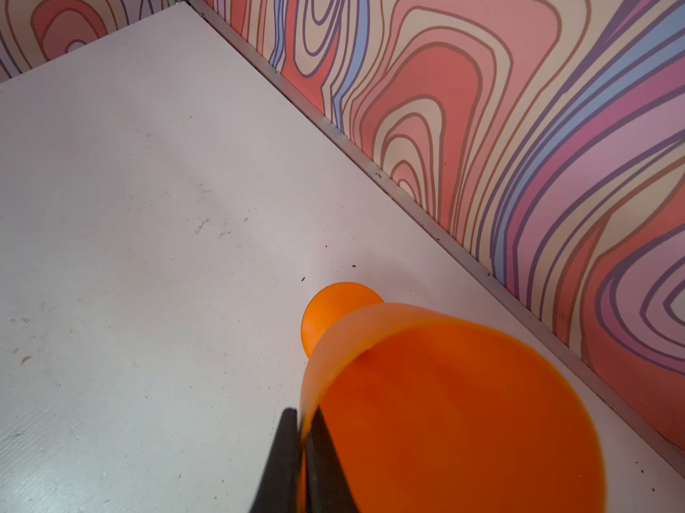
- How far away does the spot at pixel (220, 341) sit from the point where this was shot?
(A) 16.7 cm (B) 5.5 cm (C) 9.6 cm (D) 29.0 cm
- D
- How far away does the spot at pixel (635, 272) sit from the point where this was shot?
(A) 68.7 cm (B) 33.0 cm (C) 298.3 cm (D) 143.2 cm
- B
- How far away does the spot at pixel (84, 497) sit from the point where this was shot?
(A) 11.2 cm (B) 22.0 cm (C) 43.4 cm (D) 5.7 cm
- B
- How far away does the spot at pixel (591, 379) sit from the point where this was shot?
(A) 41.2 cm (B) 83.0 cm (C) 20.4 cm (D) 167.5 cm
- A
